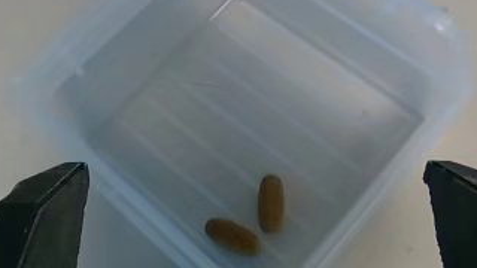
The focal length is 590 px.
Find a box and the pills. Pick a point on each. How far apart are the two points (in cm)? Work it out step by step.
Box: pixel (249, 91), depth ≈ 20.8 cm
Pills: pixel (234, 237), depth ≈ 18.0 cm
Difference across the image ≈ 4.7 cm
Depth difference = 20.8 - 18.0 = 2.8 cm
Straight-line distance = sqrt(difference across the image^2 + depth difference^2) = sqrt(4.7^2 + 2.8^2) = 5.5 cm
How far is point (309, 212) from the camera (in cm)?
18.5
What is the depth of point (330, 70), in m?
0.20
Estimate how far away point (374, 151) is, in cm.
18.9
